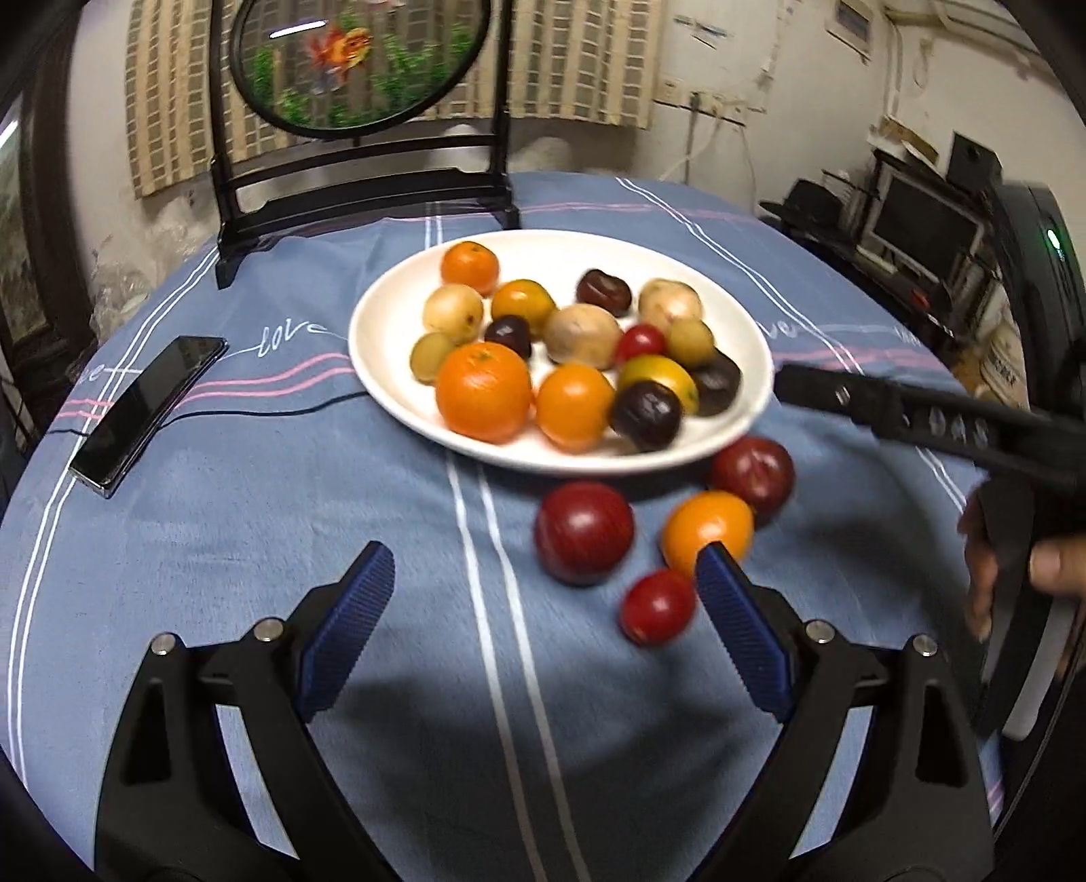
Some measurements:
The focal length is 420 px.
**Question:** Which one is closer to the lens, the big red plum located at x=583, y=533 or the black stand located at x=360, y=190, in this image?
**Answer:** The big red plum, it seems.

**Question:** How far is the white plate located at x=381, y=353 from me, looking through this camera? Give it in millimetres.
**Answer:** Its depth is about 221 mm.

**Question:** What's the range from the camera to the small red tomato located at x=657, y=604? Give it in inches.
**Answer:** I'd estimate 5.0 in.

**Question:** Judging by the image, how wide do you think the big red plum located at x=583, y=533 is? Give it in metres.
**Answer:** I'd say 0.036 m.

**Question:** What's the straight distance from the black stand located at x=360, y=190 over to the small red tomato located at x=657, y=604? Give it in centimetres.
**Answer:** ~50.1 cm

